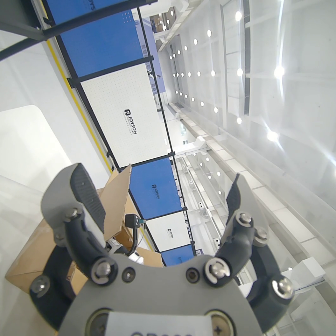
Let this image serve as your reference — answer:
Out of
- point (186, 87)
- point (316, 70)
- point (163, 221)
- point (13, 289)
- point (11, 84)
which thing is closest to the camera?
point (13, 289)

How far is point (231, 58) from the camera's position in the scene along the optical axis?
863.4cm

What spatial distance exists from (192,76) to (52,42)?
12.30 metres

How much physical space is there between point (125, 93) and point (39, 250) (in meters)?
2.26

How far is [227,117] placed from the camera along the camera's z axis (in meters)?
10.39

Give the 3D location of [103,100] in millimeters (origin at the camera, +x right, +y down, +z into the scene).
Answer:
(-939, -984, 2139)

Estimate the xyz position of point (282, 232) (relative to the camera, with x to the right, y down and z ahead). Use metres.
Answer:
(5.654, 3.206, 7.437)

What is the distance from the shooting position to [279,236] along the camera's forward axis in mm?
7556

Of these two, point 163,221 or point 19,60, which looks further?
point 163,221

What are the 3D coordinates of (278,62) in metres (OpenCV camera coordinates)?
(4.918, -4.668, 6.539)

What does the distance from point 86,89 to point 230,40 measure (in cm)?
990.9

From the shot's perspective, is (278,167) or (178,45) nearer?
(278,167)

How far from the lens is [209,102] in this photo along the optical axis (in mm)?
11348

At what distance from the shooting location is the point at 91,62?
6.158 feet

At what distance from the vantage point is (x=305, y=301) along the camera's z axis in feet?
20.63

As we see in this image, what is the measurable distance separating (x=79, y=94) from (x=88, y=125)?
0.44 meters

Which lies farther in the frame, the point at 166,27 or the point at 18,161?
the point at 166,27

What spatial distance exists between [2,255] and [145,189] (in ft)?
9.44

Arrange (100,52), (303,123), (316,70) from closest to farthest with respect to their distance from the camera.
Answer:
(100,52), (316,70), (303,123)

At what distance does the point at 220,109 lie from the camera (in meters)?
10.69

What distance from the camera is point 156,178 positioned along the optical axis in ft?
9.84

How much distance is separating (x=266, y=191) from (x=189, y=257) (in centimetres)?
634.3

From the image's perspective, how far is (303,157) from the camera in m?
6.95
